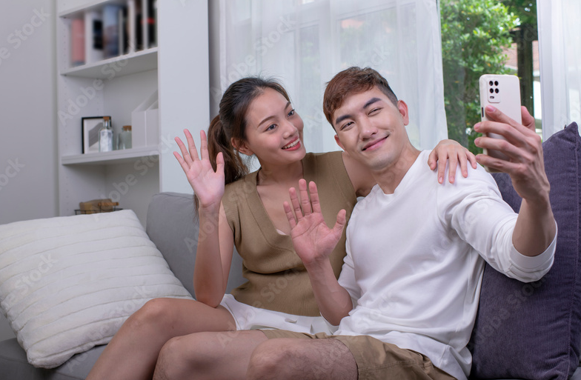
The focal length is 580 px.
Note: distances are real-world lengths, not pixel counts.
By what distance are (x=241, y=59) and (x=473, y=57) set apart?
1.04 m

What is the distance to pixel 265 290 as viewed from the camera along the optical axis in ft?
5.09

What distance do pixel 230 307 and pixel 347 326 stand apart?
1.28ft

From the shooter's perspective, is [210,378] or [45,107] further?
[45,107]

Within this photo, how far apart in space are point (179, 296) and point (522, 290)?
3.41 ft

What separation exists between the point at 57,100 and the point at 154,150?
2.93ft

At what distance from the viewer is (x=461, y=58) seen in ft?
7.20

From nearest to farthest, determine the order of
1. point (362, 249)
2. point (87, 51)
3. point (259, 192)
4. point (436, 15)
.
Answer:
point (362, 249) → point (259, 192) → point (436, 15) → point (87, 51)

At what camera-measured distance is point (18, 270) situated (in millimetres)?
1720

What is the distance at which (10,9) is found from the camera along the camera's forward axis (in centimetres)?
301

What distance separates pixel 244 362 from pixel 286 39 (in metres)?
1.68

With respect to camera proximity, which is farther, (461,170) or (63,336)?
(63,336)

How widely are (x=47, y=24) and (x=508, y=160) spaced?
291 centimetres

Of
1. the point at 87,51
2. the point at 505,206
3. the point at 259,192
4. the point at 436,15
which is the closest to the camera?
the point at 505,206

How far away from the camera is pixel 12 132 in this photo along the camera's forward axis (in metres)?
2.99

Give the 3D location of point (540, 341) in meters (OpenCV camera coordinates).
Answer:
(0.50, 0.30, 1.16)

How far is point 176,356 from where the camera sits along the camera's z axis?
1.19 meters

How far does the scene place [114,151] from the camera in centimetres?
277

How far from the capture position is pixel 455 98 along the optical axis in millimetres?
2192

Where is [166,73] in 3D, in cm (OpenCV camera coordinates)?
(-55, -51, 259)

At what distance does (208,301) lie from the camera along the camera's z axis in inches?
59.2

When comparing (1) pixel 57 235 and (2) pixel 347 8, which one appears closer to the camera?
(1) pixel 57 235

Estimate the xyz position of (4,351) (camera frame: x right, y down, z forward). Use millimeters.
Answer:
(-868, 490, 1767)
